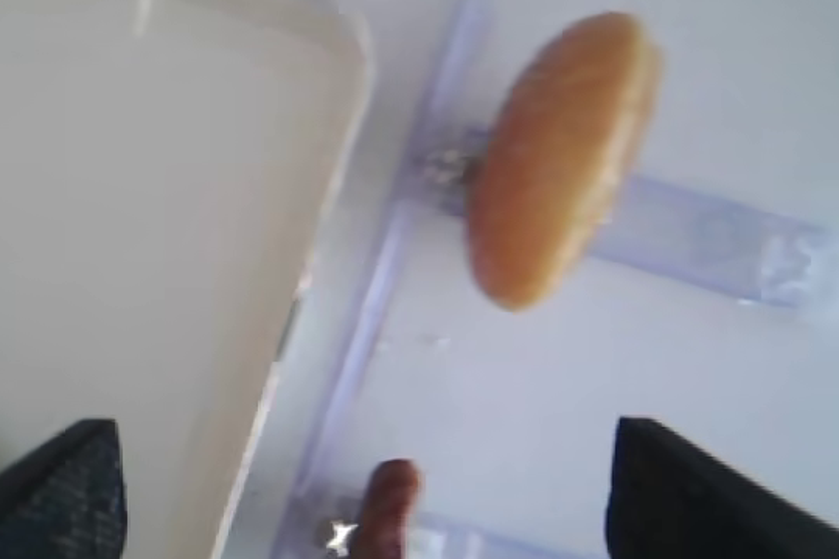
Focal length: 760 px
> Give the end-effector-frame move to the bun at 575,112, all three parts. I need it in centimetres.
right: 5.6, then up: 4.3, then forward: 10.3
